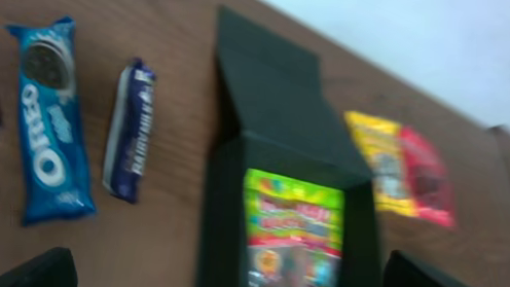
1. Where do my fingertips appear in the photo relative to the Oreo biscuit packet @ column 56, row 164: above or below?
Below.
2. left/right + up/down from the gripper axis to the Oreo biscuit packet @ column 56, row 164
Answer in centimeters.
Left 13.4 cm, down 5.4 cm.
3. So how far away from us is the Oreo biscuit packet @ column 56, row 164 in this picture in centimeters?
26.2 cm.
